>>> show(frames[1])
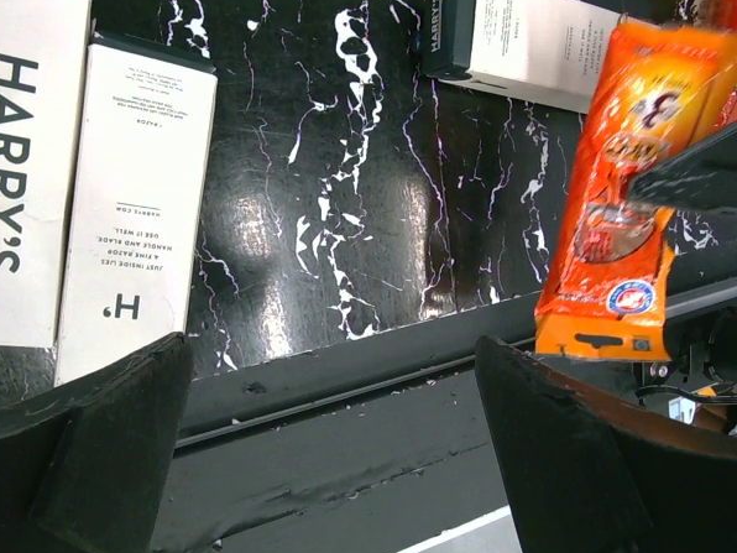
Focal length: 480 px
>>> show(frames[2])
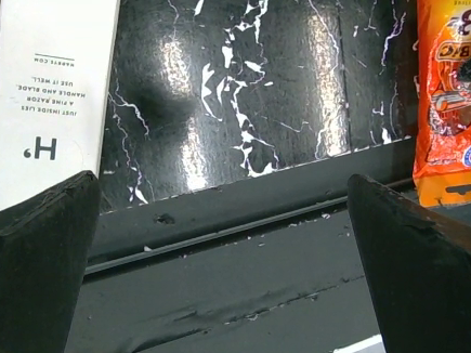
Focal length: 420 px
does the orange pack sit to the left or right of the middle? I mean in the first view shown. right
